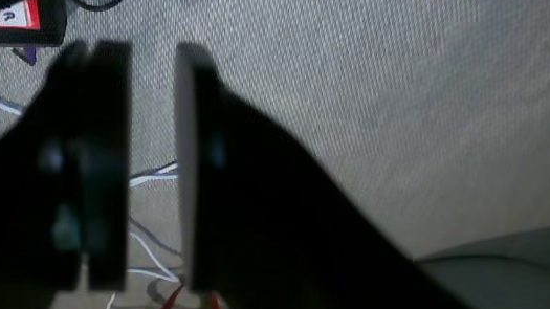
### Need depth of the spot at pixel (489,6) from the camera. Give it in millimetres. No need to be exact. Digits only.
796

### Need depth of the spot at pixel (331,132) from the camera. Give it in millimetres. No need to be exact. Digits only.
898

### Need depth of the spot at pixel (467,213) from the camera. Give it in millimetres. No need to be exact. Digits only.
1078

